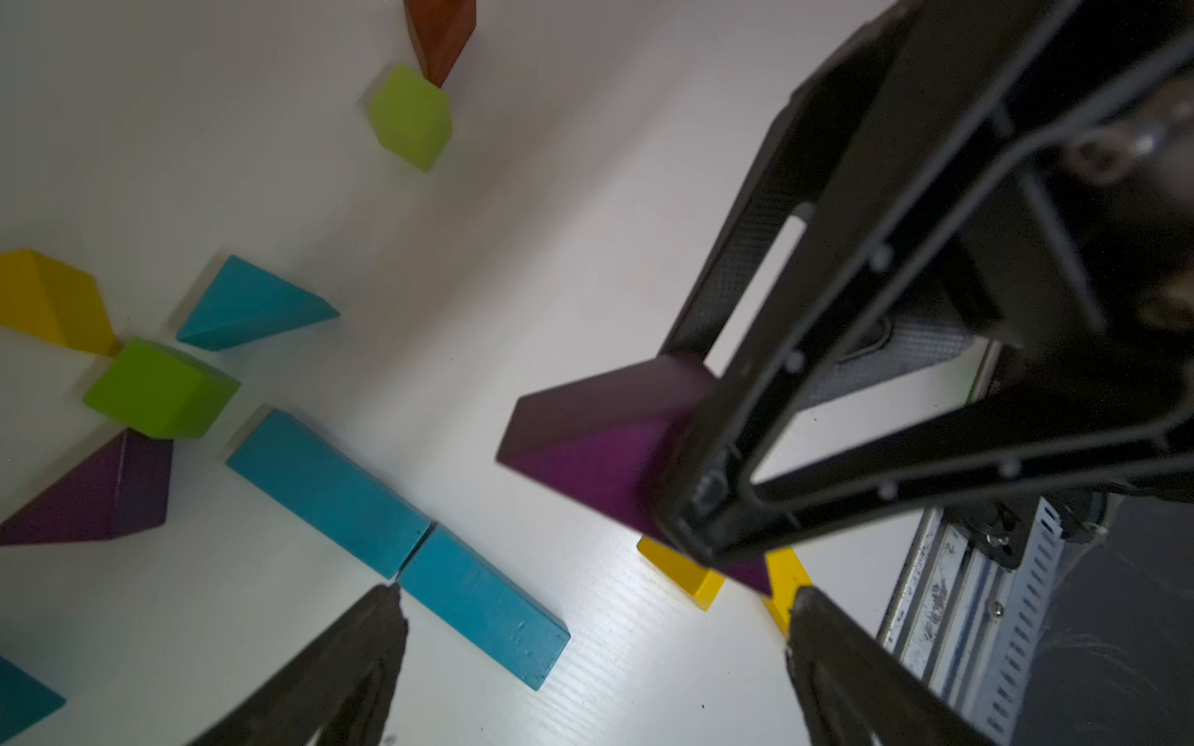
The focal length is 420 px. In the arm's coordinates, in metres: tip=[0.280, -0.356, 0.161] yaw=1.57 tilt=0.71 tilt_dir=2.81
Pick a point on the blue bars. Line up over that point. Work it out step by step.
Blue bars: pixel (401, 549)
Spot straight below the gripper: (527, 521)
Offset right in the image ≈ -0.062 m
Offset up in the image ≈ -0.008 m
Image right, in the arm's axes = (cos(yaw), sin(yaw)) = (cos(1.57), sin(1.57)) = (0.001, 1.000)
Image up, in the arm's axes = (-sin(yaw), cos(yaw)) = (-1.000, 0.001)
Move = offset right · image right + offset up · image up = -0.062 · (0.001, 1.000) + (-0.008) · (-1.000, 0.001) = (0.008, -0.062) m
Target = tip + move = (0.280, -0.356) + (0.008, -0.062) = (0.288, -0.418) m
Length of the move = √(0.008² + (-0.062)²) = 0.063 m
Lined up already (within 0.02 m)? 0.063 ≥ 0.02, so no
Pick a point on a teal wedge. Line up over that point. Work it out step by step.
Teal wedge: pixel (251, 306)
Spot straight below the gripper: (527, 521)
Offset right in the image ≈ -0.129 m
Offset up in the image ≈ 0.096 m
Image right, in the arm's axes = (cos(yaw), sin(yaw)) = (cos(1.57), sin(1.57)) = (0.001, 1.000)
Image up, in the arm's axes = (-sin(yaw), cos(yaw)) = (-1.000, 0.001)
Move = offset right · image right + offset up · image up = -0.129 · (0.001, 1.000) + 0.096 · (-1.000, 0.001) = (-0.096, -0.129) m
Target = tip + move = (0.280, -0.356) + (-0.096, -0.129) = (0.184, -0.485) m
Length of the move = √((-0.096)² + (-0.129)²) = 0.161 m
Lined up already (within 0.02 m)? 0.161 ≥ 0.02, so no
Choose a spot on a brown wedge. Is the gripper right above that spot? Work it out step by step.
Brown wedge: pixel (443, 32)
Spot straight below the gripper: (527, 521)
Offset right in the image ≈ -0.056 m
Offset up in the image ≈ 0.247 m
Image right, in the arm's axes = (cos(yaw), sin(yaw)) = (cos(1.57), sin(1.57)) = (0.001, 1.000)
Image up, in the arm's axes = (-sin(yaw), cos(yaw)) = (-1.000, 0.001)
Move = offset right · image right + offset up · image up = -0.056 · (0.001, 1.000) + 0.247 · (-1.000, 0.001) = (-0.247, -0.056) m
Target = tip + move = (0.280, -0.356) + (-0.247, -0.056) = (0.033, -0.412) m
Length of the move = √((-0.247)² + (-0.056)²) = 0.253 m
Lined up (within 0.02 m)? 0.253 ≥ 0.02, so no
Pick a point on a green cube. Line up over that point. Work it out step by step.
Green cube: pixel (411, 117)
Spot straight below the gripper: (527, 521)
Offset right in the image ≈ -0.069 m
Offset up in the image ≈ 0.196 m
Image right, in the arm's axes = (cos(yaw), sin(yaw)) = (cos(1.57), sin(1.57)) = (0.001, 1.000)
Image up, in the arm's axes = (-sin(yaw), cos(yaw)) = (-1.000, 0.001)
Move = offset right · image right + offset up · image up = -0.069 · (0.001, 1.000) + 0.196 · (-1.000, 0.001) = (-0.196, -0.069) m
Target = tip + move = (0.280, -0.356) + (-0.196, -0.069) = (0.084, -0.425) m
Length of the move = √((-0.196)² + (-0.069)²) = 0.208 m
Lined up already (within 0.02 m)? 0.208 ≥ 0.02, so no
